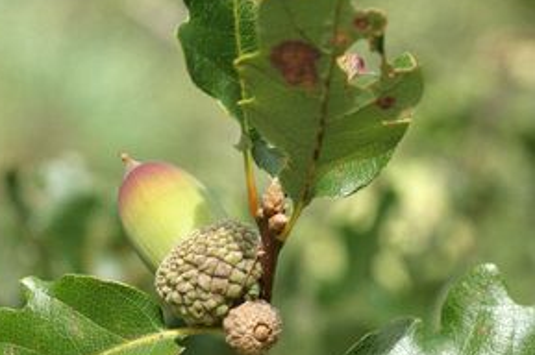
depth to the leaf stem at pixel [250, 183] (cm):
31
